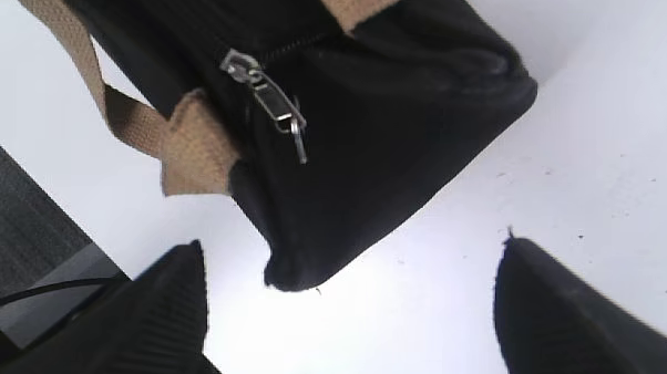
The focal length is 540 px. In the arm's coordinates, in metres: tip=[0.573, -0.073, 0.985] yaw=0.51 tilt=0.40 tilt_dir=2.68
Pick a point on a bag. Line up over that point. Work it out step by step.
Bag: at (281, 48)
Spot straight below the gripper: (427, 179)
Error right in the picture: about -0.034 m
Error up in the picture: about 0.059 m
Picture right, in the arm's axes = (cos(yaw), sin(yaw)) = (cos(0.51), sin(0.51)) = (0.873, 0.488)
Picture up, in the arm's axes = (-sin(yaw), cos(yaw)) = (-0.488, 0.873)
Move = error right * picture right + error up * picture up = -0.034 * (0.873, 0.488) + 0.059 * (-0.488, 0.873) = (-0.058, 0.035) m
Target = tip + move = (0.573, -0.073) + (-0.058, 0.035) = (0.515, -0.038) m
Length of the move = sqrt((-0.058)^2 + 0.035^2) = 0.068 m
Already lined up (within 0.02 m)? 0.068 >= 0.02, so no
